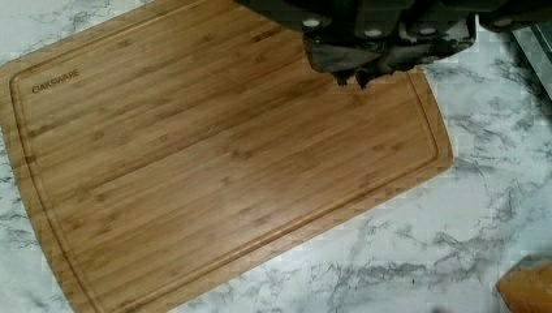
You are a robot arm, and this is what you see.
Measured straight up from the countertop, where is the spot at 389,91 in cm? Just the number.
1.7

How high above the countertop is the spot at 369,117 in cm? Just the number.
1.6

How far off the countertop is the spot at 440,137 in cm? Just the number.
1.6

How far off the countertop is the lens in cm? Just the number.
41.6

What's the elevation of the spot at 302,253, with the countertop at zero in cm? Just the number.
0.0

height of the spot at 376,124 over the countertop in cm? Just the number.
1.6

